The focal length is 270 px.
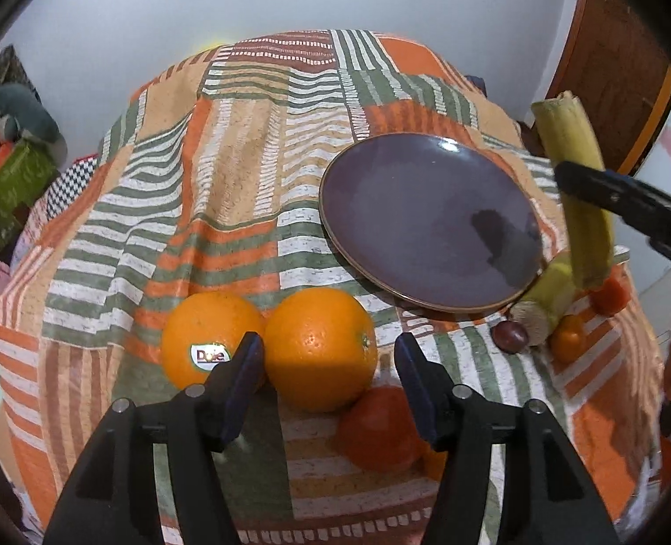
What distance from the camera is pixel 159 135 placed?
0.884 feet

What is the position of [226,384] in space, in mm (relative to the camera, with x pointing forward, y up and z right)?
(79, -37, -36)

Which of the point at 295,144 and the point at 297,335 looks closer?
the point at 297,335

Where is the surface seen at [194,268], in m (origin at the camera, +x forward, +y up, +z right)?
(0.174, 0.003, -0.100)

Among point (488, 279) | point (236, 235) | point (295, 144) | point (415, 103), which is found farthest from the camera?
point (415, 103)

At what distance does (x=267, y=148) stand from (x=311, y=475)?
28.8cm

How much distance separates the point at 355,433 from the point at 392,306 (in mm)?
87

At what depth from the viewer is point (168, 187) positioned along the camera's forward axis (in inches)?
9.26

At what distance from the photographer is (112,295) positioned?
141 millimetres

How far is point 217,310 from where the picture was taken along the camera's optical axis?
5.06 inches

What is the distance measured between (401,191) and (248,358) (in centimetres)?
18.0

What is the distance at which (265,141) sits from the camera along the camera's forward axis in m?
0.262

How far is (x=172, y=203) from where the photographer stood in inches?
8.76

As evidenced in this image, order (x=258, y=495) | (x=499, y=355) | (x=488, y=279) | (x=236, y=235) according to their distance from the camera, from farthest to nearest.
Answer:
(x=236, y=235) → (x=488, y=279) → (x=499, y=355) → (x=258, y=495)

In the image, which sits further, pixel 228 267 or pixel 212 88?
pixel 212 88

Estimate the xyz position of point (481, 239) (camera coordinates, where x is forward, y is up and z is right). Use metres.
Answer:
(0.197, 0.026, 0.119)

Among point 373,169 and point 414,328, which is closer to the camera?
point 414,328

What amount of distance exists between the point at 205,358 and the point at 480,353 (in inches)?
6.25

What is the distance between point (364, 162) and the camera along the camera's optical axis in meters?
0.227

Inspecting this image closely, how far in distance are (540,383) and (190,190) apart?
0.315m

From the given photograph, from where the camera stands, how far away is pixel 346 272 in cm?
18.1

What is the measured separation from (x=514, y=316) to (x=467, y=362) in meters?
0.048

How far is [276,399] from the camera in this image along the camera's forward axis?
141 millimetres
